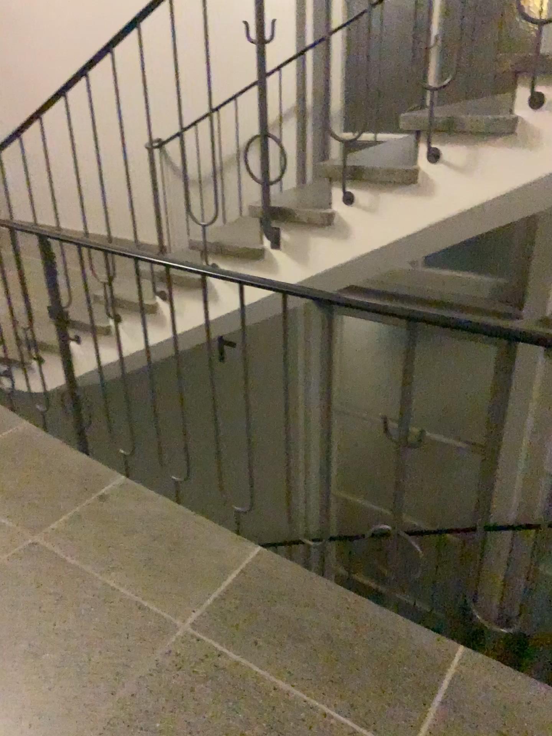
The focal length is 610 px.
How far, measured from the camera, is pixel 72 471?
239cm

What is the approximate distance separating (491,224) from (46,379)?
204 cm

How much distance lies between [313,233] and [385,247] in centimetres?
27

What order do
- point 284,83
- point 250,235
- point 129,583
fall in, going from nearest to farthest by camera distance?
1. point 129,583
2. point 250,235
3. point 284,83

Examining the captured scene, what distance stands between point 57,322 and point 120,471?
0.63m

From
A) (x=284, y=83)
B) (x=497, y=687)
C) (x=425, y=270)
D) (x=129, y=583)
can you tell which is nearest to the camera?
(x=497, y=687)

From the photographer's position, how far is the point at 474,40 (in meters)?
3.26

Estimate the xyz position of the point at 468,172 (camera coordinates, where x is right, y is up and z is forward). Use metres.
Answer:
(0.61, 0.59, 1.94)

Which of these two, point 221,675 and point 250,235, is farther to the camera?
point 250,235

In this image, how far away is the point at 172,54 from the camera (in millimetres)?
2635

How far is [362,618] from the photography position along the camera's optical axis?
1735 mm

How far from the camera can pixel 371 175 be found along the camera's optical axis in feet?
6.84

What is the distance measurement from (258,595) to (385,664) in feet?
1.35

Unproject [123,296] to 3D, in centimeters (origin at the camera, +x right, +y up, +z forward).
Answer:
(-69, 29, 281)

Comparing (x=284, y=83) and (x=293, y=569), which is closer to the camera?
(x=293, y=569)

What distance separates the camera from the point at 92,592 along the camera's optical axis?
1840 millimetres

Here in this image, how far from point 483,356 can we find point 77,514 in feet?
10.1

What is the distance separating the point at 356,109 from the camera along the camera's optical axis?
3.60 metres

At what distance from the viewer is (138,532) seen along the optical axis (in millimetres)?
2080

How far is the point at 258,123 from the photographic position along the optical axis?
239cm

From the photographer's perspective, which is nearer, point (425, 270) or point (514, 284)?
point (514, 284)

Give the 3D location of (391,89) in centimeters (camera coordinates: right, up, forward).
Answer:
(68, 158, 358)

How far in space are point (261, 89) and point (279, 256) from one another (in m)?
0.95
